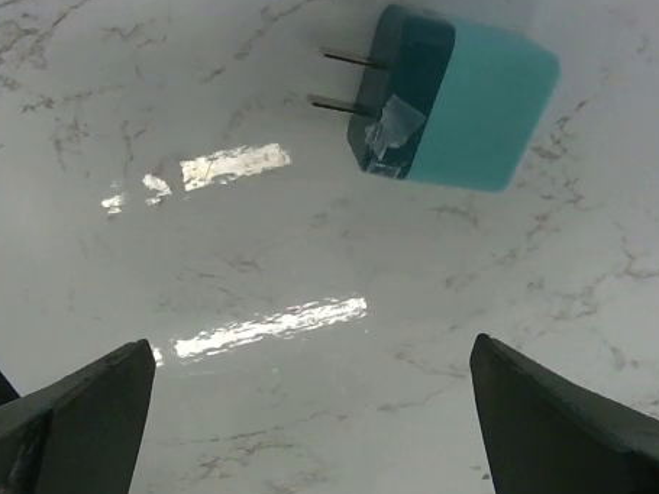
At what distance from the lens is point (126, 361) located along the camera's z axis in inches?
5.02

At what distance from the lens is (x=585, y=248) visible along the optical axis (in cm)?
21.3

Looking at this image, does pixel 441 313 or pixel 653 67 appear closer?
pixel 653 67

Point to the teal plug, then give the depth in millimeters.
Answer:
(459,118), 149 millimeters

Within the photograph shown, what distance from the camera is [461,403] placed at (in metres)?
0.25

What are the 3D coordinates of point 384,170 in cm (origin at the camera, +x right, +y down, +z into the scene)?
(1.5, -2.0, 15.4)

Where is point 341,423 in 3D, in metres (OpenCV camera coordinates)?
(0.005, 0.079, 0.249)

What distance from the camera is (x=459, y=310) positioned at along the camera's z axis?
222mm

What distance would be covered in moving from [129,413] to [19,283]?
89 millimetres

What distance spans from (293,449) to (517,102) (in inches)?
7.07

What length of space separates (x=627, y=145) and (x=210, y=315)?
0.15 meters

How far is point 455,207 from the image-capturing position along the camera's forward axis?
196 millimetres

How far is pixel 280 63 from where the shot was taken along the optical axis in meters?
0.16

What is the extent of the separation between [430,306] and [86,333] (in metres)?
0.13

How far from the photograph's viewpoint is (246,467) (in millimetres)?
258

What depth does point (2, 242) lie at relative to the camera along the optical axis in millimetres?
181

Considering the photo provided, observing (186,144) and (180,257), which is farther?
(180,257)
